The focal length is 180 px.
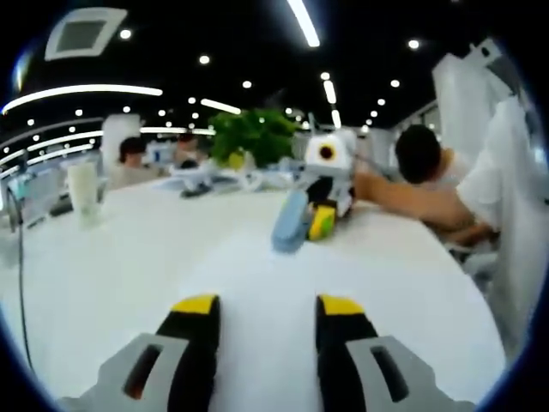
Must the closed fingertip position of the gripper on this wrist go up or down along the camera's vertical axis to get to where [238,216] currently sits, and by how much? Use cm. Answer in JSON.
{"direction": "up", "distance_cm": 4.4}

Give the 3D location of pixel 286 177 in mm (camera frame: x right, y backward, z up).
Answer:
(38, -538, 105)

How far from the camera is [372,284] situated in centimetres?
13.3

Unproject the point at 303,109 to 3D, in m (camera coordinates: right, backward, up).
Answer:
(0.887, -4.767, 3.065)

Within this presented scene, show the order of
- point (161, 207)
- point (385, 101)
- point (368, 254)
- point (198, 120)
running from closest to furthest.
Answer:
point (368, 254)
point (161, 207)
point (385, 101)
point (198, 120)

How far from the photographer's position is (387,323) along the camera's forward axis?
91 mm

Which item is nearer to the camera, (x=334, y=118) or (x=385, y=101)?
(x=385, y=101)

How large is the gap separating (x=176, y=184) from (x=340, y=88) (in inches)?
184.16

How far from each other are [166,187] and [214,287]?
0.61 meters

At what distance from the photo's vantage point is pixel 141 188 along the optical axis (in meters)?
0.67

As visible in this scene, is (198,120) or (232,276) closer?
(232,276)

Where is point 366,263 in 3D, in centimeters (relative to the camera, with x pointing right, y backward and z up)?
(9.6, -16.6, -5.3)

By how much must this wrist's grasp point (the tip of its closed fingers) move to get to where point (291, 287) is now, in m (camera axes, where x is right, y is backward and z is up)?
(0.017, -0.016, -0.010)

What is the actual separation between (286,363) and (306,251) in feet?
0.44

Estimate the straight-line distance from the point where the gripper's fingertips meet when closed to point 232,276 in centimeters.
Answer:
4.4

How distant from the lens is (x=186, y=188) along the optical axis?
1.489 feet

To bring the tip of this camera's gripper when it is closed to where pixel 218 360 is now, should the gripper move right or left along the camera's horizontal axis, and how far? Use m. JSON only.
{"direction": "left", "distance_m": 0.028}

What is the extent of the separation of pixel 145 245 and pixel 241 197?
0.28m

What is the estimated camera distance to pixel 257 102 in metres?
4.70

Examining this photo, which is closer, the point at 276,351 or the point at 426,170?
the point at 276,351

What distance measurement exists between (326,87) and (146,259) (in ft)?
15.78

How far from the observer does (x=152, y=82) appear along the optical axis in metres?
2.68

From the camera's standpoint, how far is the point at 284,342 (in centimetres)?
8.8

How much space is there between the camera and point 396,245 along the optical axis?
0.20m

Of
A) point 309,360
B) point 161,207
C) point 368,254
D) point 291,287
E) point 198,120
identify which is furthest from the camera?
point 198,120

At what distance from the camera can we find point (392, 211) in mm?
339

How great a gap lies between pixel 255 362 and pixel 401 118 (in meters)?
6.52
